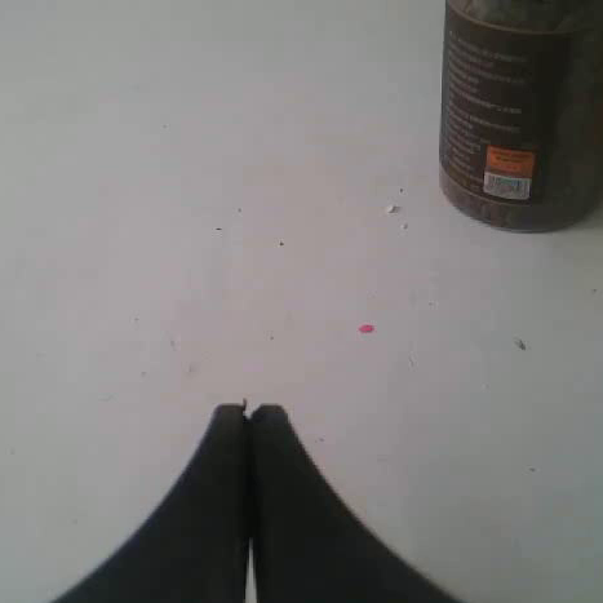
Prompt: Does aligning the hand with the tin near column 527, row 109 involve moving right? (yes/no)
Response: yes

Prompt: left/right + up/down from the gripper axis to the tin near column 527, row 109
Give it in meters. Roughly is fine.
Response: 0.11 m to the right / 0.05 m up

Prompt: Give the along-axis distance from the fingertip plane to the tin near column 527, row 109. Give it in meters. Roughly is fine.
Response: 0.15 m

